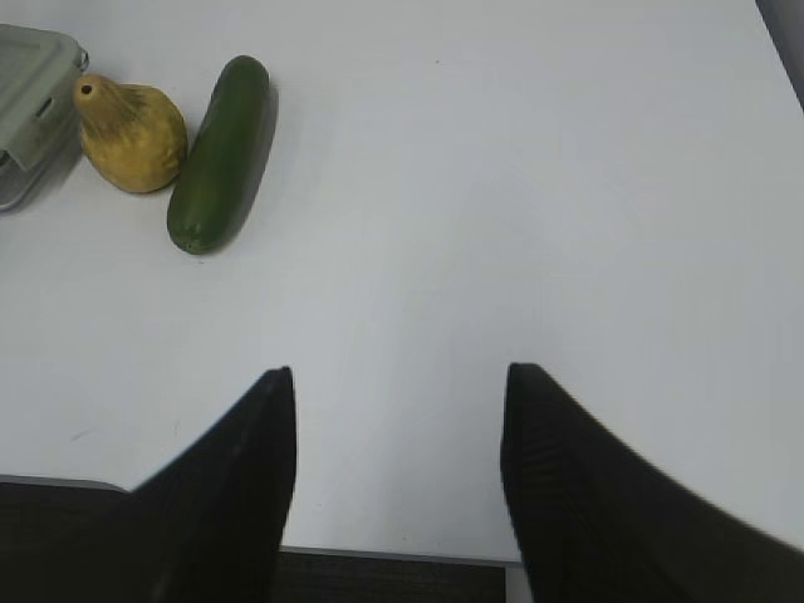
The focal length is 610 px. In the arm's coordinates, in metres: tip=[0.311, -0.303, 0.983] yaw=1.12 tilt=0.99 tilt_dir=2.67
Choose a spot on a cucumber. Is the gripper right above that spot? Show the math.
Cucumber: pixel (214, 195)
Spot straight below the gripper: (384, 567)
Error right in the image ~ -0.107 m
Error up in the image ~ 0.212 m
Image right, in the arm's axes = (cos(yaw), sin(yaw)) = (cos(1.12), sin(1.12)) = (0.436, 0.900)
Image up, in the arm's axes = (-sin(yaw), cos(yaw)) = (-0.900, 0.436)
Move = error right * image right + error up * image up = -0.107 * (0.436, 0.900) + 0.212 * (-0.900, 0.436) = (-0.237, -0.004) m
Target = tip + move = (0.311, -0.303) + (-0.237, -0.004) = (0.074, -0.307) m
Length of the move = sqrt((-0.237)**2 + (-0.004)**2) = 0.237 m
Lined up (within 0.02 m)? 0.237 >= 0.02, so no
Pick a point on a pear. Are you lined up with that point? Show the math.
Pear: pixel (132, 126)
Spot straight below the gripper: (384, 567)
Error right in the image ~ -0.160 m
Error up in the image ~ 0.252 m
Image right, in the arm's axes = (cos(yaw), sin(yaw)) = (cos(1.12), sin(1.12)) = (0.436, 0.900)
Image up, in the arm's axes = (-sin(yaw), cos(yaw)) = (-0.900, 0.436)
Move = error right * image right + error up * image up = -0.160 * (0.436, 0.900) + 0.252 * (-0.900, 0.436) = (-0.297, -0.034) m
Target = tip + move = (0.311, -0.303) + (-0.297, -0.034) = (0.014, -0.337) m
Length of the move = sqrt((-0.297)**2 + (-0.034)**2) = 0.299 m
Lined up (within 0.02 m)? 0.299 >= 0.02, so no
